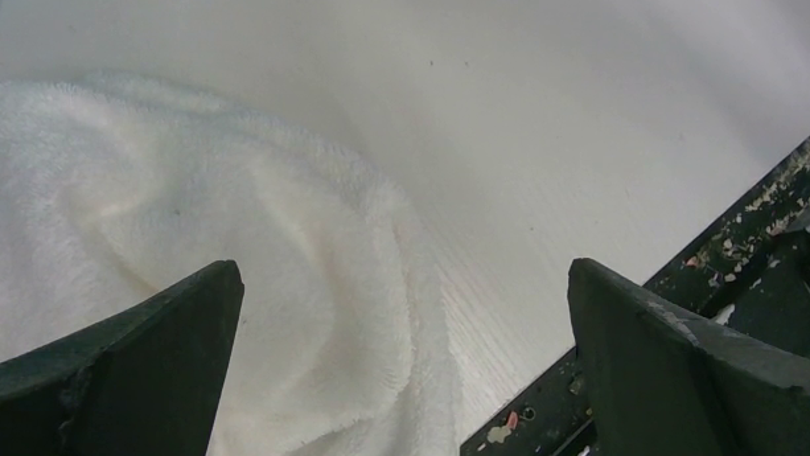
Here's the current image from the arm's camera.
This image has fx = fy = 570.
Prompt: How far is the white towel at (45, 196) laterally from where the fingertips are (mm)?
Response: 112 mm left

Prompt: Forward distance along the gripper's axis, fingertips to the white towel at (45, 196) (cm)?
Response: Approx. 3.4 cm

